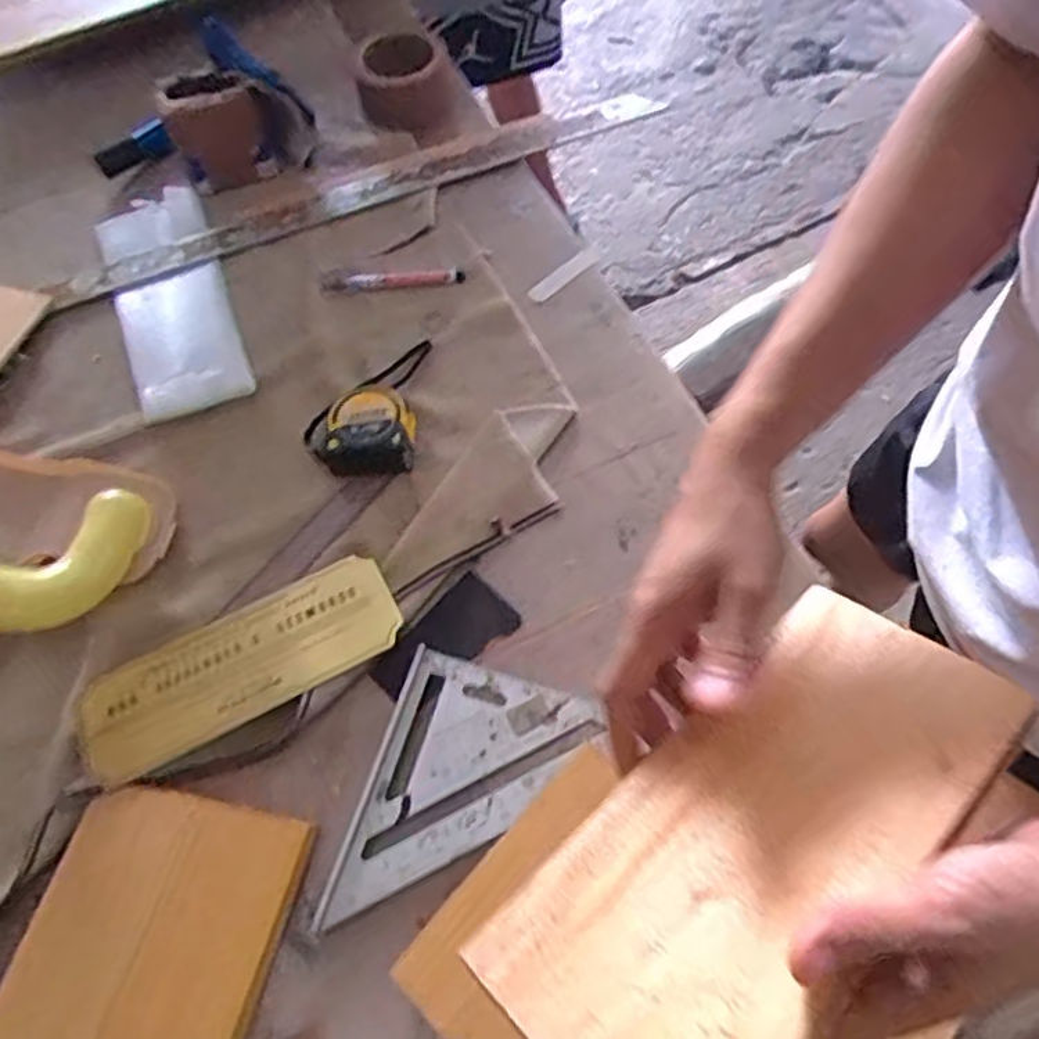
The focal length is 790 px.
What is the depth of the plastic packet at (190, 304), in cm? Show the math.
Edges: (137, 200), (201, 411)
Real size ≈ 20.1 cm
Apparent size = √((201 − 137)² + (411 − 200)²) = 220 px
Depth = focal length × real size ÷ apparent size = 790 × 20.1 ÷ 220 = 72.2 cm
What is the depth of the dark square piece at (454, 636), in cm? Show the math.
Edges: (389, 698), (497, 593)
Real size ≈ 10.6 cm
Apparent size = √((497 − 389)² + (698 − 593)²) = 151 px
Depth = focal length × real size ÷ apparent size = 790 × 10.6 ÷ 151 = 55.5 cm
